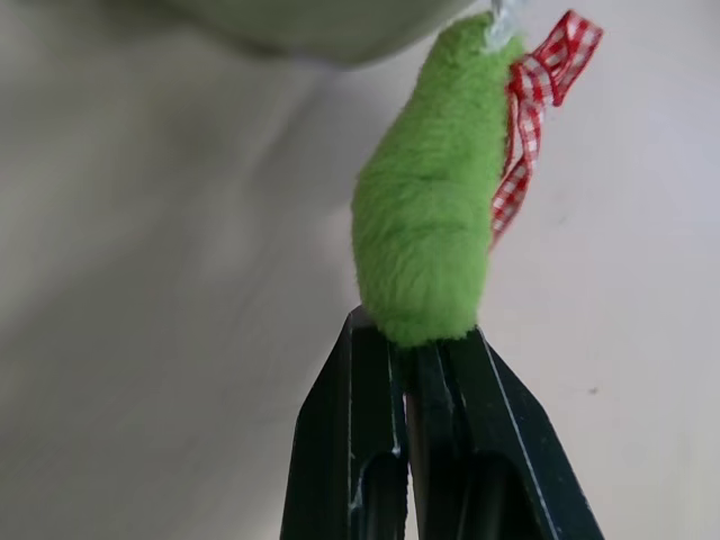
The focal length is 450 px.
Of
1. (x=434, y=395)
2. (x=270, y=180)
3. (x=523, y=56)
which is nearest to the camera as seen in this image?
(x=434, y=395)

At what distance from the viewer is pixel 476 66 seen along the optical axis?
0.09m

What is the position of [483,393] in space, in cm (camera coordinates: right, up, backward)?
(1.8, -1.8, -6.3)

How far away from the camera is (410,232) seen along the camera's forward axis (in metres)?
0.07

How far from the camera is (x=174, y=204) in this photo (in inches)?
4.73

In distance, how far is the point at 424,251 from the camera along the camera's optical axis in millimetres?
66

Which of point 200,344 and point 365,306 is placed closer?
point 365,306

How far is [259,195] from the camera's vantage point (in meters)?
0.13

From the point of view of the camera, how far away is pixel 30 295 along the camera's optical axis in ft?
0.33

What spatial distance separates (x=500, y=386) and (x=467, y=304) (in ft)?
0.04

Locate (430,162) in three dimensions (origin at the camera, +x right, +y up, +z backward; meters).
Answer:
(0.013, 0.018, -0.075)

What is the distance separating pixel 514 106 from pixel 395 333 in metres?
0.06

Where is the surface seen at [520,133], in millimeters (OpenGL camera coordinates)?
(36, 29, -96)

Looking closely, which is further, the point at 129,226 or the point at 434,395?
the point at 129,226

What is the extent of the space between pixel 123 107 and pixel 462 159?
0.09m

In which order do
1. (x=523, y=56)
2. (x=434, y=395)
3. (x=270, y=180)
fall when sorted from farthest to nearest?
(x=270, y=180)
(x=523, y=56)
(x=434, y=395)

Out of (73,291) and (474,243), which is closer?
(474,243)

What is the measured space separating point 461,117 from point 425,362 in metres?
0.05

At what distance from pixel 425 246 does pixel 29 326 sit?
93mm

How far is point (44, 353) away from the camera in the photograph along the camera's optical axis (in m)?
0.10

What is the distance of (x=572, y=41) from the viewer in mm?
102

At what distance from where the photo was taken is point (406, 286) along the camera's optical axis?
66 mm

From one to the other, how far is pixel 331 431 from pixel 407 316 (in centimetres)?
2.0
